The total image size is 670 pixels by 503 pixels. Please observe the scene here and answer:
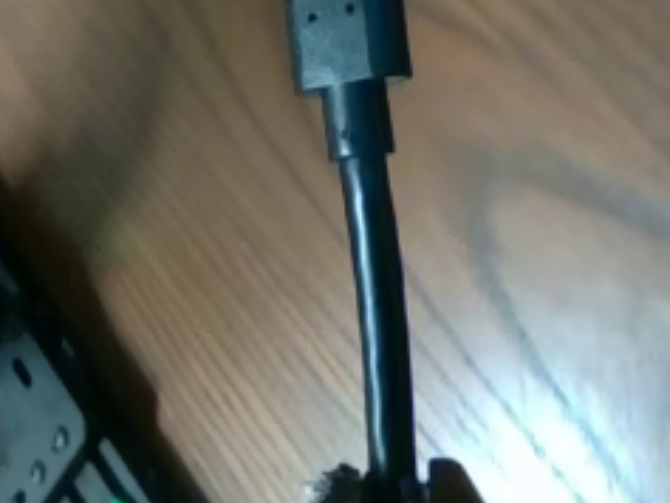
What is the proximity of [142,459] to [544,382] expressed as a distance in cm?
16.8

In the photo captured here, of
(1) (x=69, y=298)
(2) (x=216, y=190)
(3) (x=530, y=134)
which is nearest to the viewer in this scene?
(3) (x=530, y=134)

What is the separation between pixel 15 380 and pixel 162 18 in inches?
6.39

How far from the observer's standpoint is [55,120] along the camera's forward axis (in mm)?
422

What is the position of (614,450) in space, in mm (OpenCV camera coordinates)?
(81, 58, 266)

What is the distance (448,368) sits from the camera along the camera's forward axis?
0.30 m

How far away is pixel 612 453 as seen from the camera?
0.27 m

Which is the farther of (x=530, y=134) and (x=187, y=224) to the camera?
(x=187, y=224)

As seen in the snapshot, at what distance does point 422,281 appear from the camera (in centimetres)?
30.7

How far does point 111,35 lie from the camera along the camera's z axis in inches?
15.93

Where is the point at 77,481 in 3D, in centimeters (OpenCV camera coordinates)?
(-10.1, 9.1, 37.1)

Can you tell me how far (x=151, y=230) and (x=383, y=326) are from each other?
29.8 centimetres

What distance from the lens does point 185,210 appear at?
371 mm

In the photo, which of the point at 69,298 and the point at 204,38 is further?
the point at 69,298

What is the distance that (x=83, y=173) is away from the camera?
0.41 m

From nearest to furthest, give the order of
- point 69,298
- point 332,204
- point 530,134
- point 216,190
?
point 530,134, point 332,204, point 216,190, point 69,298

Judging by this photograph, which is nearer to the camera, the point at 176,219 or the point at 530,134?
the point at 530,134

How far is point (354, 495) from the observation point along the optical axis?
8.4 centimetres

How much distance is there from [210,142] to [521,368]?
6.16 inches

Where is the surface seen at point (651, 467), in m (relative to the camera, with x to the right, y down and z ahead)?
(0.090, 0.061, 0.260)

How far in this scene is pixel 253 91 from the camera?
355 millimetres

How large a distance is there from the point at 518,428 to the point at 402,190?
88 mm

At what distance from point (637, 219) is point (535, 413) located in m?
0.07
